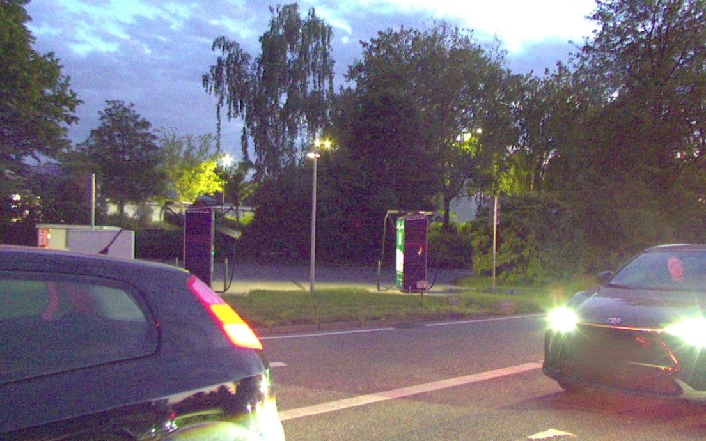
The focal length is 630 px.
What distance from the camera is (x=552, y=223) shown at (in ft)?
83.2

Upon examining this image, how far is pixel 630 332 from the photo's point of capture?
574 cm

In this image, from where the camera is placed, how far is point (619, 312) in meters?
5.95

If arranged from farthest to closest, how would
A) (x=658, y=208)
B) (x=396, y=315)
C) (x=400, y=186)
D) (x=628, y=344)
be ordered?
(x=400, y=186)
(x=658, y=208)
(x=396, y=315)
(x=628, y=344)

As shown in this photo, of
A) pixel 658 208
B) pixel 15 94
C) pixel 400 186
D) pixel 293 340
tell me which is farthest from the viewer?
pixel 400 186

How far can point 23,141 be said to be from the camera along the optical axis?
24408 mm

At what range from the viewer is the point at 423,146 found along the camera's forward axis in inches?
1447

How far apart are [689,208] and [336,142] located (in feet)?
62.2

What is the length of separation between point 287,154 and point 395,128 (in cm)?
663

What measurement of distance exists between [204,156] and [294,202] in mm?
37002

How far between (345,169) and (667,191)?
17069 mm

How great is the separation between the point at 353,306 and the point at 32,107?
45.8ft

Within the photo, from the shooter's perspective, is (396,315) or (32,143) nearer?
(396,315)

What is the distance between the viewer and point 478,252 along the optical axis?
24297 millimetres

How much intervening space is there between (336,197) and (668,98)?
17785 mm

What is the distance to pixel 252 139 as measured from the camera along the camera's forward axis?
3466cm

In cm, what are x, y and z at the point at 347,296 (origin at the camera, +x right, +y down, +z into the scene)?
(-14, 192, 1654)

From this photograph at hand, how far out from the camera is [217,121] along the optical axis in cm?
3467

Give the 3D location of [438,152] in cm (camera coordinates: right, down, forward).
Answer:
(486, -375, 3680)

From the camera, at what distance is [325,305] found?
14.2 m

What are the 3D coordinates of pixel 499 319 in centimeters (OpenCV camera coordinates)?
(311, 203, 1357)

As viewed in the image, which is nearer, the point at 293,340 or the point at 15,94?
the point at 293,340

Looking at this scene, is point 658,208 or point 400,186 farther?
point 400,186
